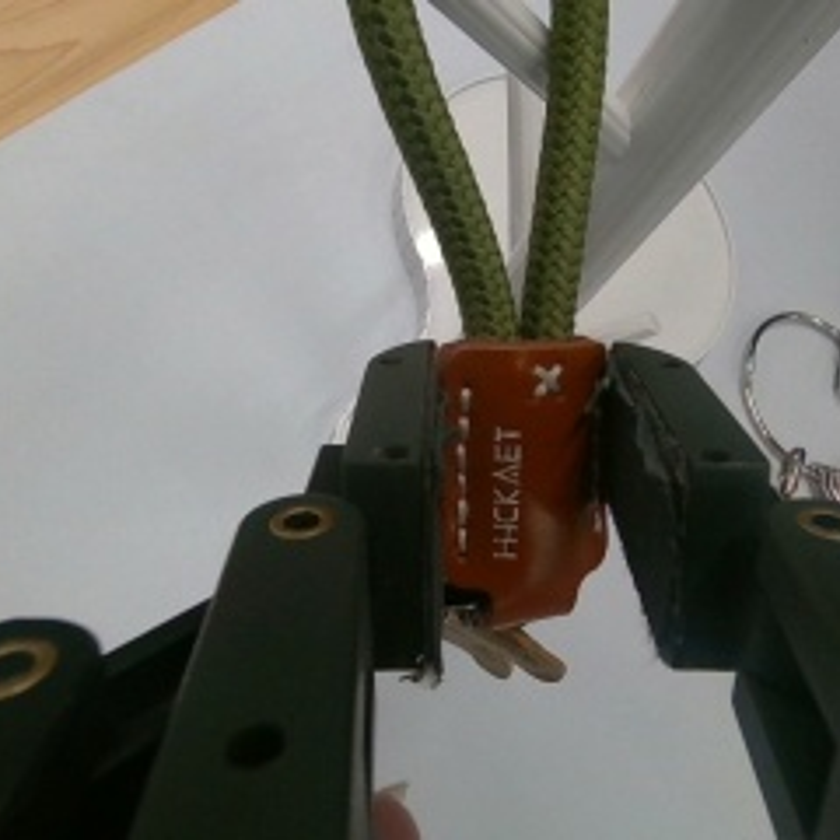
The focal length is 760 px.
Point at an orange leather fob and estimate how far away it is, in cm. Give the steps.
Location: (519, 390)
Edges: (521, 344), (521, 621)
Span in pixels = 621 - 344 = 277 px
True span ≈ 3.7 cm
Depth = focal length · true span / span in pixels = 760 · 3.7 / 277 = 10.2 cm
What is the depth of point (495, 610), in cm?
10.2
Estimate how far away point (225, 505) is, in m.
0.27
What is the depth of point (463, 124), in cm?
35.4
